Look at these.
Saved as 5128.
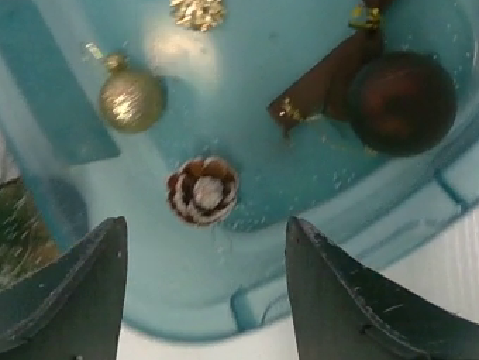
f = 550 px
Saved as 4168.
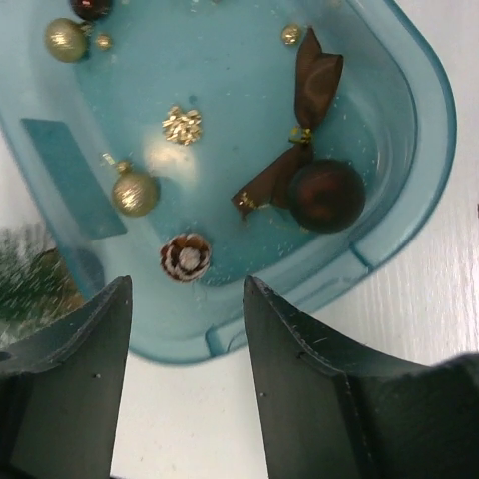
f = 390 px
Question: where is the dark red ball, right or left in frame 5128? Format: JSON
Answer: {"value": "right"}

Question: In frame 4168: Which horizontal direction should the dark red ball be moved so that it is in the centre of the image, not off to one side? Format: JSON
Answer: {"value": "left"}

